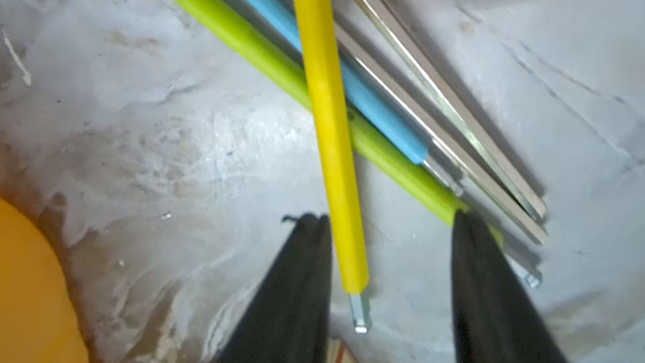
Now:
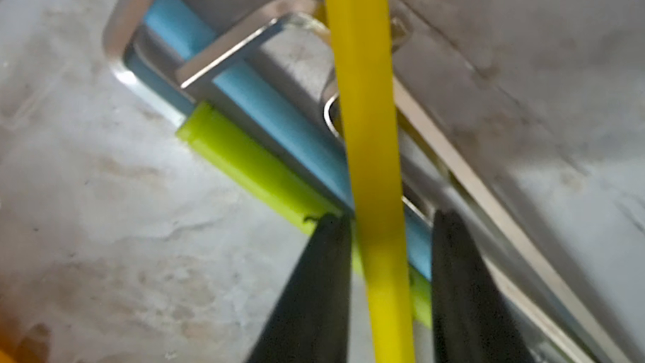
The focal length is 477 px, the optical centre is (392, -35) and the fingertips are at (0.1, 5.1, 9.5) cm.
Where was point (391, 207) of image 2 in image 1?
[325, 32]
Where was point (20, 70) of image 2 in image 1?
out of view
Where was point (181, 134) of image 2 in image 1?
out of view
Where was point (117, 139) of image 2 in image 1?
[125, 14]
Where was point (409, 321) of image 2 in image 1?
[350, 149]
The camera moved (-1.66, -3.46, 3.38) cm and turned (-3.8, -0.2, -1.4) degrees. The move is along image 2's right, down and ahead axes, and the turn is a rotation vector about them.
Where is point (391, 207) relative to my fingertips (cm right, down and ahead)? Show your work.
Same point in image 1: (325, 32)
Lens distortion: small
With the camera's turn undone = (325, 32) rotated by (3.8, 0.2, 1.4) degrees = (326, -2)
Parallax in y = -2 - 207 = -209 px
Pixels from centre = -2 - (-35) = 33 px
Depth = (focal length × move down - pixels from centre × move ahead) / parallax = (477 × (-3.46) - 33 × 3.38) / (-209) = (-1650.42 - 111.54) / (-209) = -1761.96 / (-209) = 8.4 cm
Right of the camera ≈ 0.0 cm
Down from the camera ≈ 4.0 cm
From the fingertips = (right, down, depth) - fingertips = (0.0, 4.0, 8.4) - (0.1, 5.1, 9.5) = (-0.1, -1.1, -1.1) cm
Between the fingers? maybe
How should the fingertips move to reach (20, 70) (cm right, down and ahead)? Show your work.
Same point in image 1: out of view, so can't triangulate
Depth ≈ 10.4 cm
Right of the camera ≈ -8.1 cm
Down from the camera ≈ 2.1 cm
From the fingertips = (right, down, depth) - fingertips = (-8.1, 2.1, 10.4) - (0.1, 5.1, 9.5) = (-8.2, -3.0, 0.9) cm
Between the fingers? no
